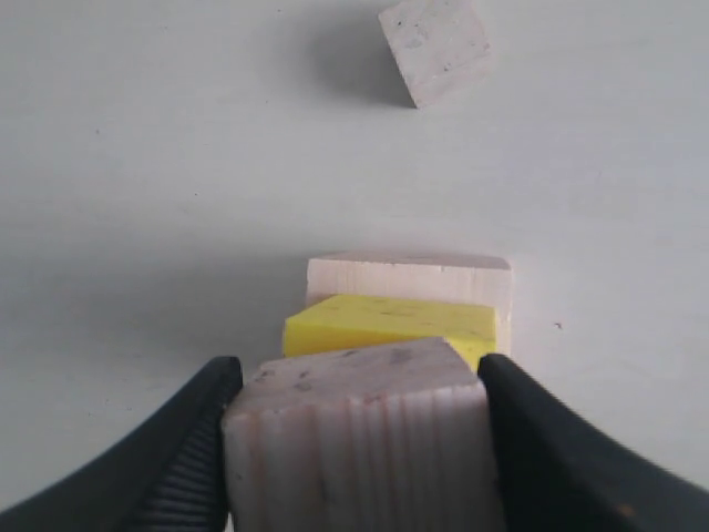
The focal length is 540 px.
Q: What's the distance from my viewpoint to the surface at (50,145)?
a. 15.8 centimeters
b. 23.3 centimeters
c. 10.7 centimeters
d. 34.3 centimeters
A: d
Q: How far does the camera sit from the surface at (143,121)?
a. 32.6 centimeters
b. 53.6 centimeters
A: a
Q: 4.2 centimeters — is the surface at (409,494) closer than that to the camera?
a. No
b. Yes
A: a
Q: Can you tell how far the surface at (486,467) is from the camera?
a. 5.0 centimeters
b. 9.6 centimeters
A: b
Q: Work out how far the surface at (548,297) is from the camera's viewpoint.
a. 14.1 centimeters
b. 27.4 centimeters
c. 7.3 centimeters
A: b
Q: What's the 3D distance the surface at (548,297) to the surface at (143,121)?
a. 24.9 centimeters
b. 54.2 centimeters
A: a
